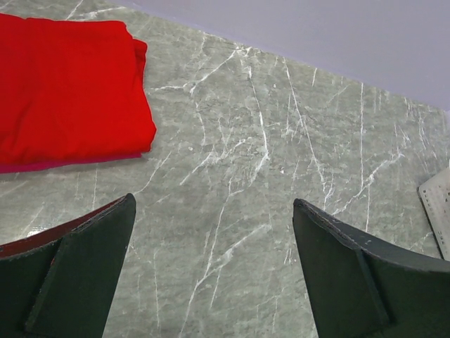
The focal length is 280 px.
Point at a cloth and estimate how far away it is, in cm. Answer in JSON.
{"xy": [74, 105], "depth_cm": 35.5}
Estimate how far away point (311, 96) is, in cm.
61.9
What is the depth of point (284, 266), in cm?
44.9
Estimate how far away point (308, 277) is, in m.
0.12
